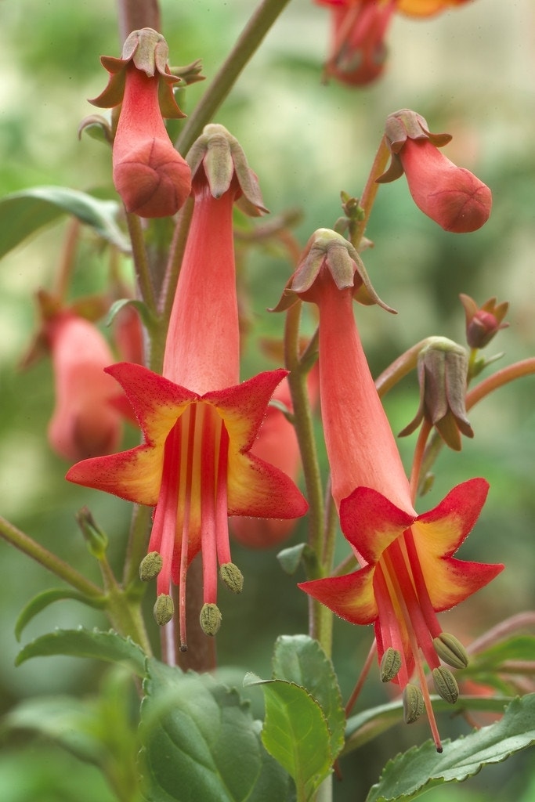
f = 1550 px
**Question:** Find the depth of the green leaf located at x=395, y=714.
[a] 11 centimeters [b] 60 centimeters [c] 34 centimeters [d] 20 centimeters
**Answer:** [d] 20 centimeters

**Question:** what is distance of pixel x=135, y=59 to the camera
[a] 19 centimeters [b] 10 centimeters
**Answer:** [a] 19 centimeters

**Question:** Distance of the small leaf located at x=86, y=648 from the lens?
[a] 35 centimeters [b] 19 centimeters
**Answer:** [b] 19 centimeters

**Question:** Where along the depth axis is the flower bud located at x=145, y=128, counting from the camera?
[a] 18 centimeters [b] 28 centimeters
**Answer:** [a] 18 centimeters

